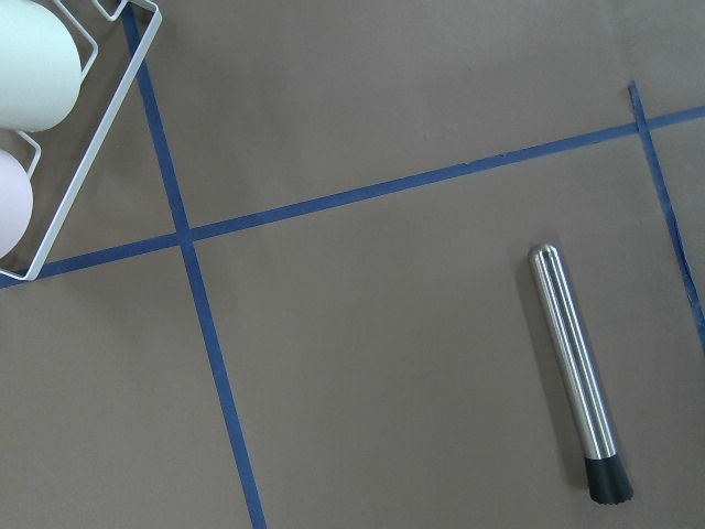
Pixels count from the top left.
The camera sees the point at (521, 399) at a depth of 16 inches.
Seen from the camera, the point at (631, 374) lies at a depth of 17 inches.
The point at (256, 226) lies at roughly 16 inches from the camera.
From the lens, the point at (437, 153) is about 17 inches away.
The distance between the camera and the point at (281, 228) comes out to 16 inches.
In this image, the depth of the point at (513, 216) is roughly 17 inches.
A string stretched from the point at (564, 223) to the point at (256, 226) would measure 10 inches.
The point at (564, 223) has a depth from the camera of 17 inches.
